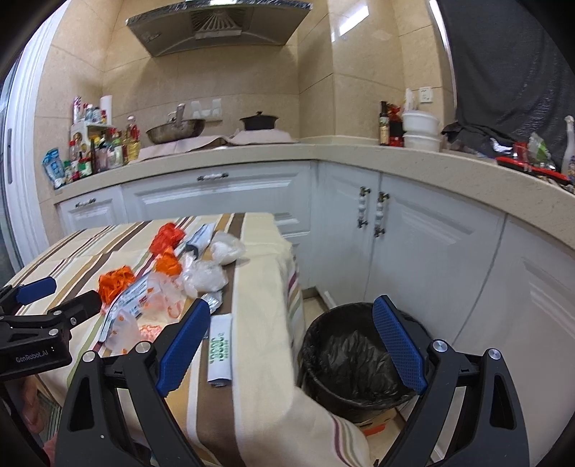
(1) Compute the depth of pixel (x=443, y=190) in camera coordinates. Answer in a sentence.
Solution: The estimated depth of pixel (x=443, y=190) from the camera is 327 mm.
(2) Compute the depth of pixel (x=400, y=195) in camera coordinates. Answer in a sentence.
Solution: The estimated depth of pixel (x=400, y=195) from the camera is 451 mm.
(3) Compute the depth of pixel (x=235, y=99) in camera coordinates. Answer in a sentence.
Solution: The estimated depth of pixel (x=235, y=99) from the camera is 1108 mm.
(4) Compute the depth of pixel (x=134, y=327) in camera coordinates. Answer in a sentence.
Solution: The estimated depth of pixel (x=134, y=327) from the camera is 149 mm.
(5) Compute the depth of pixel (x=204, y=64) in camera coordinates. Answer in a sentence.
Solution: The estimated depth of pixel (x=204, y=64) from the camera is 947 mm.
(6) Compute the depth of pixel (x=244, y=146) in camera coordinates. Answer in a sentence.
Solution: The estimated depth of pixel (x=244, y=146) from the camera is 735 mm.
